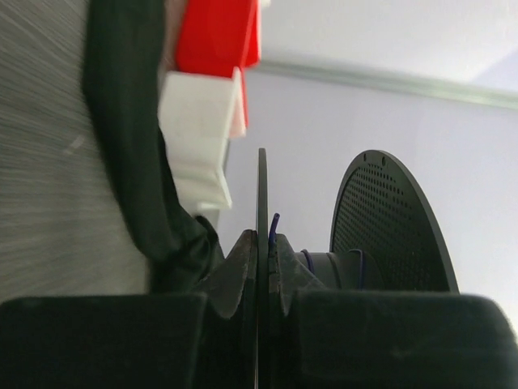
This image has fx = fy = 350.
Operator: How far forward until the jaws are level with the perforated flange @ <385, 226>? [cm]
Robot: About 1.3 cm.
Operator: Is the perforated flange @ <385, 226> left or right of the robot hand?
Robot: Right.
